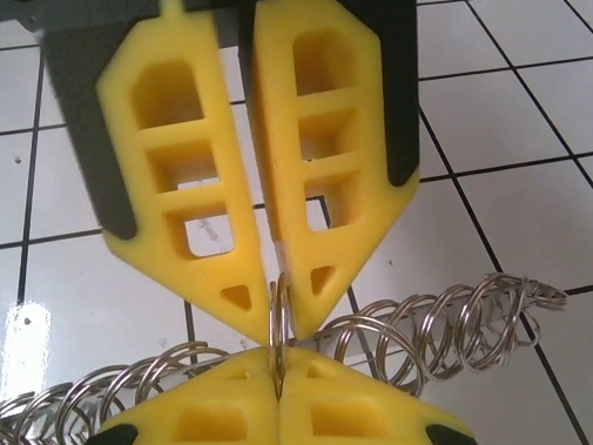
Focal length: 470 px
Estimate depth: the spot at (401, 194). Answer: 0.087m from the camera.
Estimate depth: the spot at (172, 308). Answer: 0.280m from the camera.
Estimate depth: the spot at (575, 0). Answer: 0.469m from the camera.
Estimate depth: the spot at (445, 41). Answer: 0.424m from the camera.
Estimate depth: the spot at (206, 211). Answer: 0.083m from the camera.
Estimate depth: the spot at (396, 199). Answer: 0.087m from the camera.
